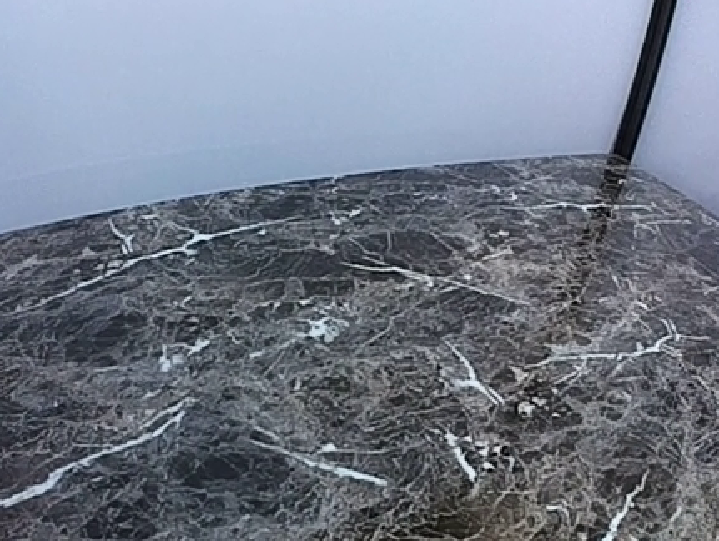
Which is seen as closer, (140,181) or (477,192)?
(140,181)

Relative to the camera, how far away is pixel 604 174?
2.694 ft

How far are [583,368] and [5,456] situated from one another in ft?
1.36

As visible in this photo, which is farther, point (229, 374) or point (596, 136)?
point (596, 136)

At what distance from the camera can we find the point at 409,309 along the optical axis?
46.0cm

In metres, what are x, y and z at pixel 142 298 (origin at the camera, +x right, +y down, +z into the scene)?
(-0.170, 0.020, 0.427)

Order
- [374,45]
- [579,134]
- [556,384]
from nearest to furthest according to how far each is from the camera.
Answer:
[556,384], [374,45], [579,134]

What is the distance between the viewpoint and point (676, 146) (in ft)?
2.94

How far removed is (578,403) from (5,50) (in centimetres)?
56.6

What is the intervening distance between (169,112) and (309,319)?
0.28m

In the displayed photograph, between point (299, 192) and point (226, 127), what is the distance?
4.19 inches

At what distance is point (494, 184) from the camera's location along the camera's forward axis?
708 mm

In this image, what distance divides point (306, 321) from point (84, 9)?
35.3cm

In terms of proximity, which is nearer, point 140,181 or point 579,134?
point 140,181

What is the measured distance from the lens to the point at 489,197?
67.1 cm

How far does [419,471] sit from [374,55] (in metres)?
0.48

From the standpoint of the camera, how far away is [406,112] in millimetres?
703

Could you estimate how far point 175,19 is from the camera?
1.647 ft

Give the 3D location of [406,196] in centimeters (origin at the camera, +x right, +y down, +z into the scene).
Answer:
(5.2, -8.3, 63.7)

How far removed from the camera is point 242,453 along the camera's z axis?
0.32 meters

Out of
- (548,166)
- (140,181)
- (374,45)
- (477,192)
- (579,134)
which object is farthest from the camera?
(579,134)

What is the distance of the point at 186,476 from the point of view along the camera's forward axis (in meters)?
0.30

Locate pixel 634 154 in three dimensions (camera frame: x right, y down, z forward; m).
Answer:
(0.516, -0.223, 0.979)
